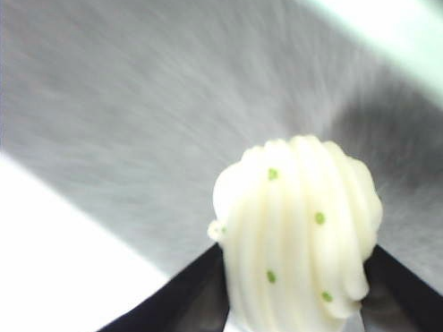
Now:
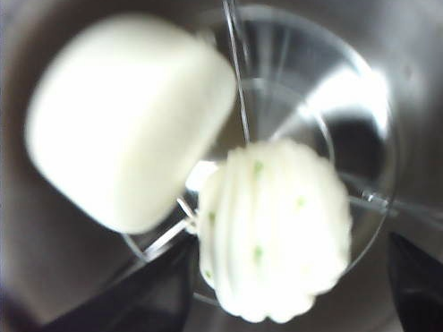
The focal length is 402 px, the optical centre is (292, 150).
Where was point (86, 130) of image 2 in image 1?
out of view
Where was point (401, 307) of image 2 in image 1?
on the gripper
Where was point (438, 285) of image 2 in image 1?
on the gripper
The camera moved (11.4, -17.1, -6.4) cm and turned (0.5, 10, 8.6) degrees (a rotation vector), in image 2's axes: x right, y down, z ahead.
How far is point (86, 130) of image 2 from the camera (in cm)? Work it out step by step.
In image 1: out of view, so can't triangulate
Depth ≈ 10.5 cm
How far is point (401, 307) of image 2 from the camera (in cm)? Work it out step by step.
In image 1: it moves with the camera, so can't triangulate
Depth ≈ 11.0 cm
